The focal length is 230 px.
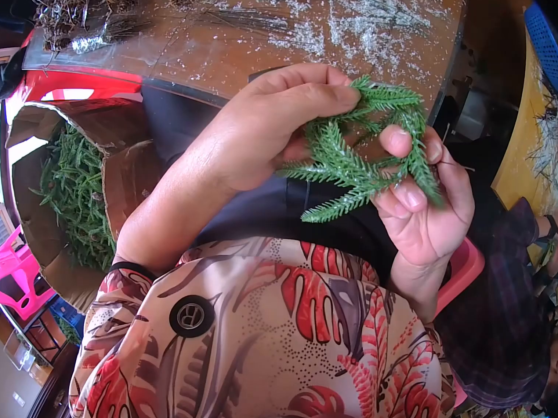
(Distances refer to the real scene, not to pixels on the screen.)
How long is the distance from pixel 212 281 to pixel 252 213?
0.417ft

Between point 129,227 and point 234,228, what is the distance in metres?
0.140

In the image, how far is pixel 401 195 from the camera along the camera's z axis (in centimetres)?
12.4

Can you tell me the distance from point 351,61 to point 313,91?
135 millimetres

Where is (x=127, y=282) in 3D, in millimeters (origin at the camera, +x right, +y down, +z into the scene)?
(-157, 76, 188)

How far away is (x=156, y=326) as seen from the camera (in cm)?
14.6

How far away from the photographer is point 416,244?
0.160 metres

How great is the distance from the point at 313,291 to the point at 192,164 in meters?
0.149

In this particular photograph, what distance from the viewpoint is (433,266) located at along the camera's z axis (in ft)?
0.565

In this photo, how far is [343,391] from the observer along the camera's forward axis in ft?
0.447

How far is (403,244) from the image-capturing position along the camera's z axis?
166 mm

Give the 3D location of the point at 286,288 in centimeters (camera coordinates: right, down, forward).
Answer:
(0.7, 7.1, 19.4)

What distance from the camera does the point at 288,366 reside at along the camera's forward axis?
15.1 cm

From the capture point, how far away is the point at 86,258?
624 millimetres

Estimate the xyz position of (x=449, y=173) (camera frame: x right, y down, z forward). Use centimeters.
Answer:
(10.2, -2.2, 10.6)

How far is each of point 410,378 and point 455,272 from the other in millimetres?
381

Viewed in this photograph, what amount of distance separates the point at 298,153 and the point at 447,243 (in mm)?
133

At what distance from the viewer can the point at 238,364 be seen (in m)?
0.137
